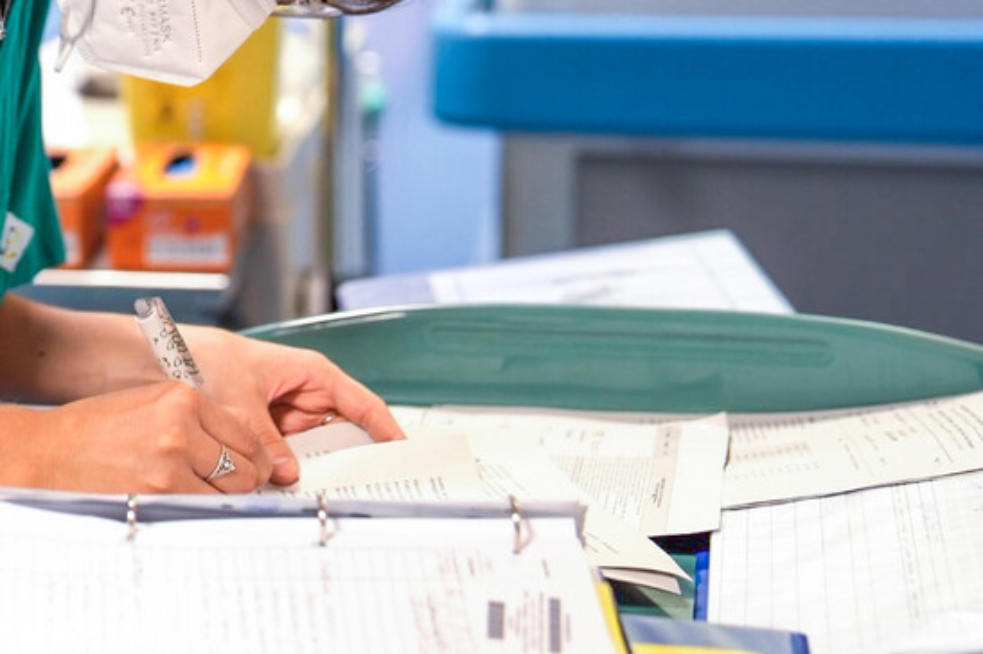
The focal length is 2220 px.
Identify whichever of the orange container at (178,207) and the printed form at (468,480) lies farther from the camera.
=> The orange container.
